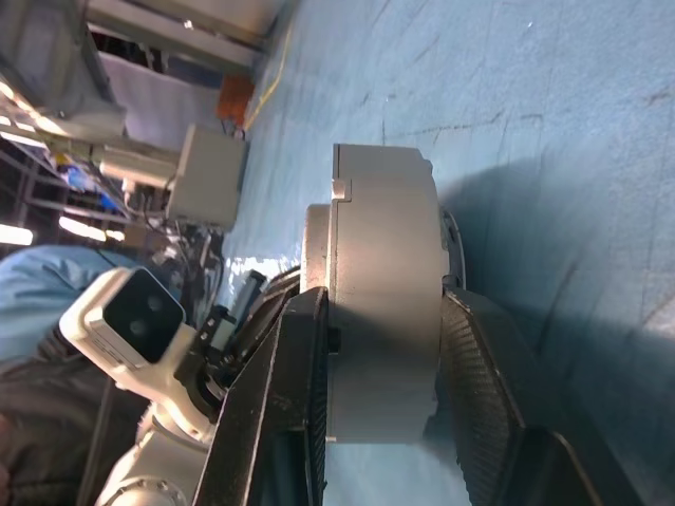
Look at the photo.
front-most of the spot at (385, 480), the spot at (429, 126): The spot at (385, 480).
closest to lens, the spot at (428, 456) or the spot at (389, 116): The spot at (428, 456).
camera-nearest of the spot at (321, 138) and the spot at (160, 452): The spot at (160, 452).
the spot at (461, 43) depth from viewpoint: 169 millimeters.
